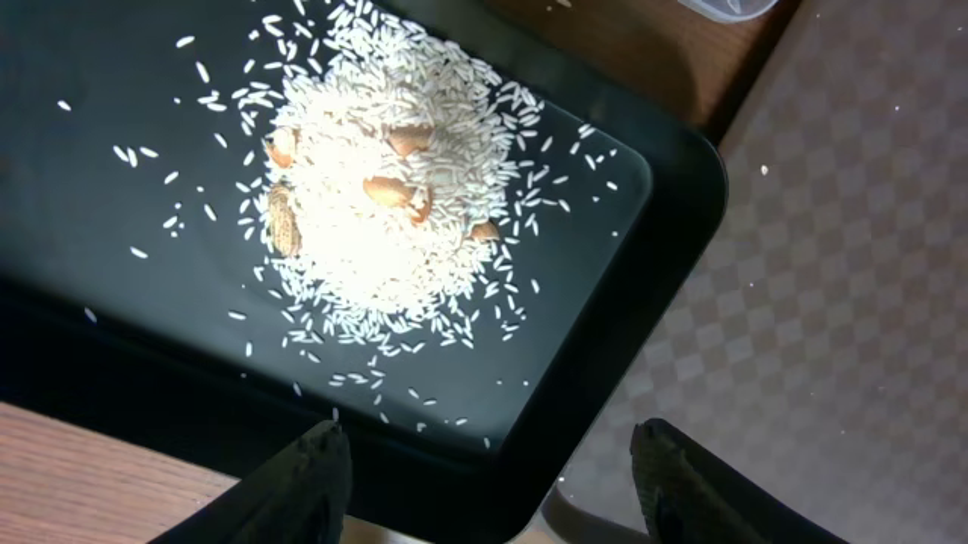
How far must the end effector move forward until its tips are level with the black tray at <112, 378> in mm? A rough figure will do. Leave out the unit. 81
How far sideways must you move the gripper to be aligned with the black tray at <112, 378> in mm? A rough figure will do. left by 145
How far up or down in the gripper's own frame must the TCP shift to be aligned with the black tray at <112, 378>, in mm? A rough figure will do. down by 48
